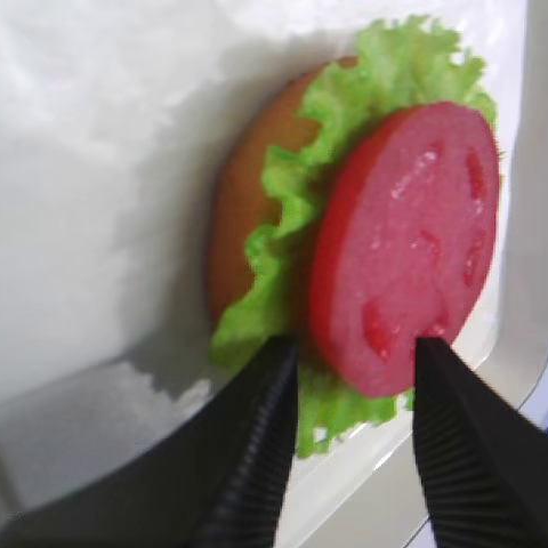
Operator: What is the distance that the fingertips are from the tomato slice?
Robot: ~34 mm.
